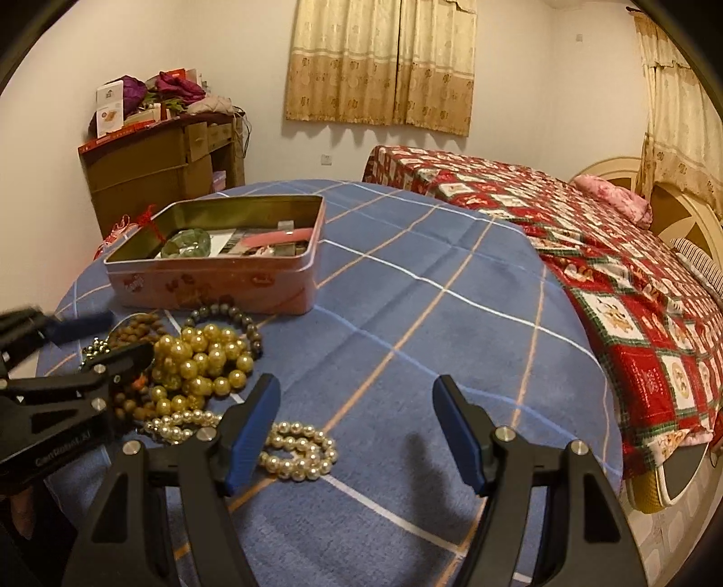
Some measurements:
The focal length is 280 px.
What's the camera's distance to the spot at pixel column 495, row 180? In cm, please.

77.1 centimeters

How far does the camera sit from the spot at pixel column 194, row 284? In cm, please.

18.5 centimeters

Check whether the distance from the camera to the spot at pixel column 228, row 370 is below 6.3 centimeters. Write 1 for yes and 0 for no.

0

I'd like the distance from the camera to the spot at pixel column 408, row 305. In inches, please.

8.7 inches

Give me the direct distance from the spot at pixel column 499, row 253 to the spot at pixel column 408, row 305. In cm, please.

15.9 centimeters

